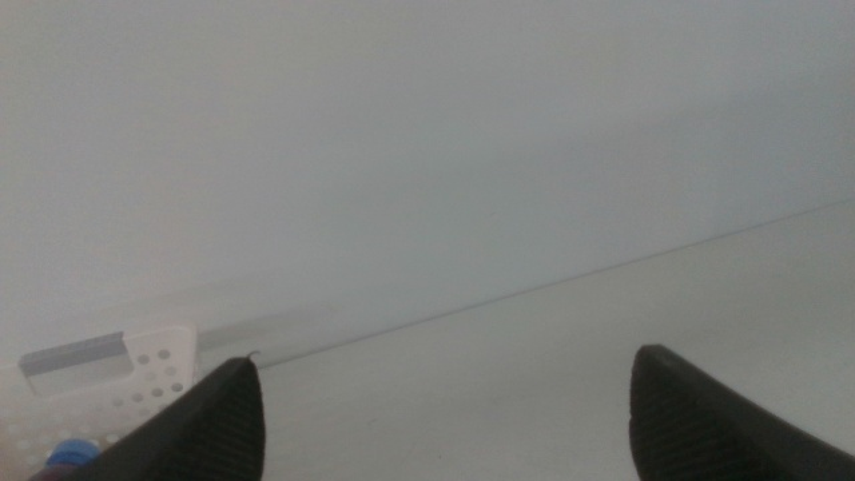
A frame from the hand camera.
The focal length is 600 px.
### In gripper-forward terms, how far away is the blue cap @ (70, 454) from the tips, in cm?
26 centimetres

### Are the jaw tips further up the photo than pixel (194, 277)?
No

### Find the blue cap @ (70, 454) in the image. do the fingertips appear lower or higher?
Higher

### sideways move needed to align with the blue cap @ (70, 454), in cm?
Left: 27 centimetres

